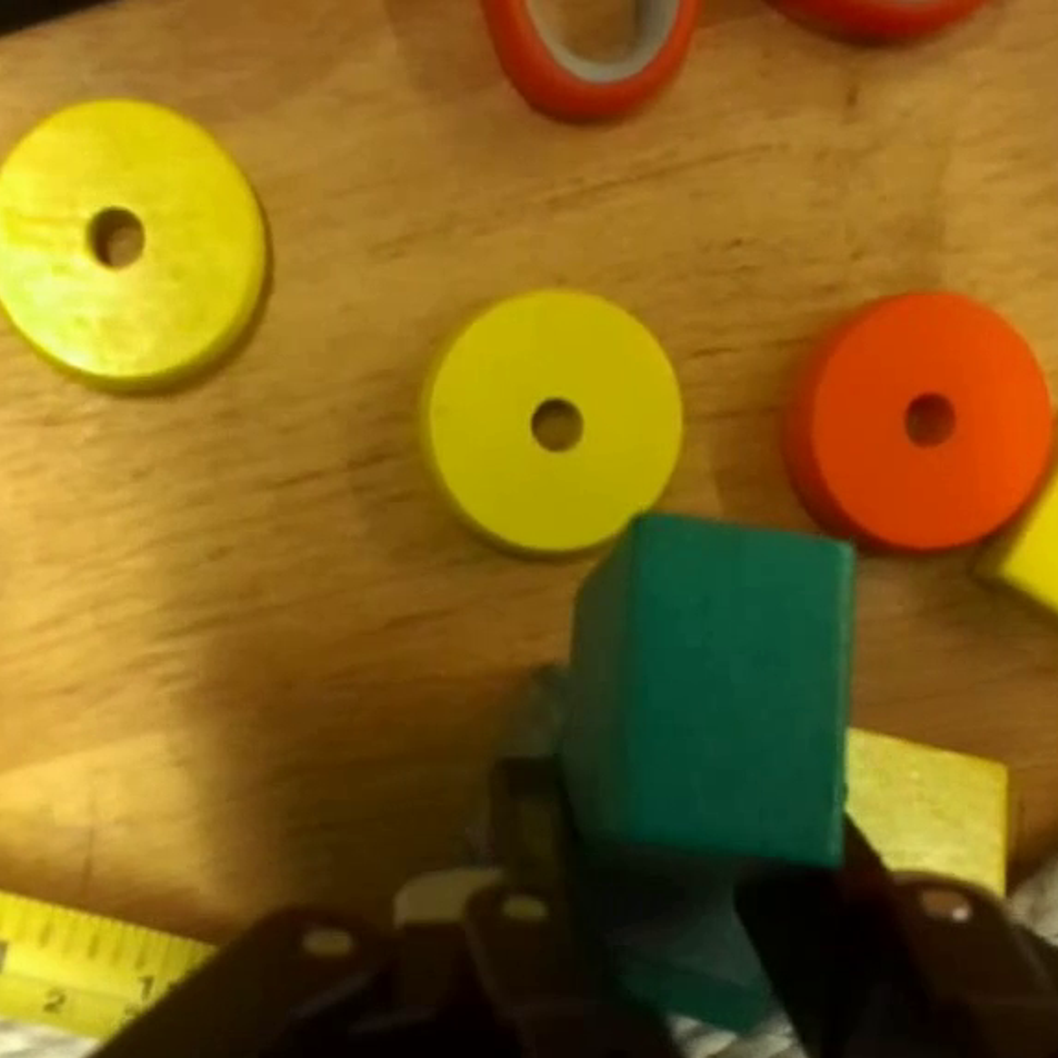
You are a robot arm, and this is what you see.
| width (the orange disc located at [918, 427]) | 37 millimeters |
| the orange disc located at [918, 427] range from camera | 193 millimeters |
